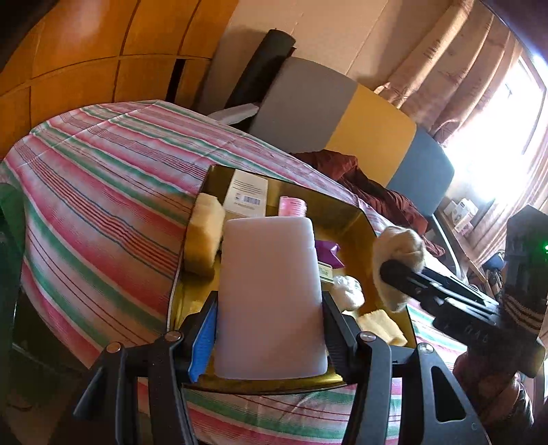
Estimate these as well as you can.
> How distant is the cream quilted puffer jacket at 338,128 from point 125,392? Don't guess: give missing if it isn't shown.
missing
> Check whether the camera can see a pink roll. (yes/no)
Yes
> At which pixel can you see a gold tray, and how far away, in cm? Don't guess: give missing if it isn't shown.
346,212, 35.7 cm
